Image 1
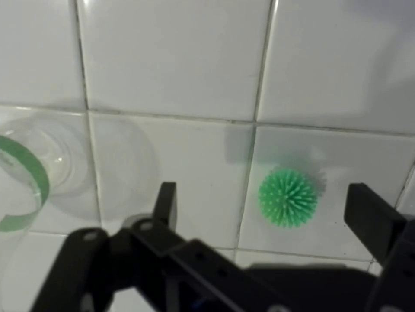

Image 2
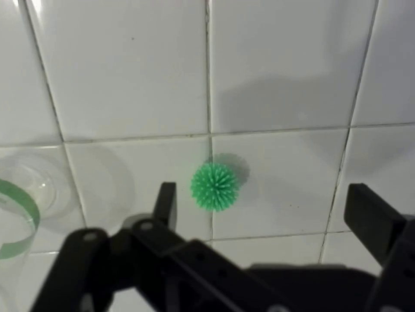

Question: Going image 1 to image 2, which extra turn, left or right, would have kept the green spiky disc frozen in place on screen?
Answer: left

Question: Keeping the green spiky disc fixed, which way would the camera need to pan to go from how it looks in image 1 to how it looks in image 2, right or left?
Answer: right

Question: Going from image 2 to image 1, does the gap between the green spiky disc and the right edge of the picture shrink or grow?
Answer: shrink

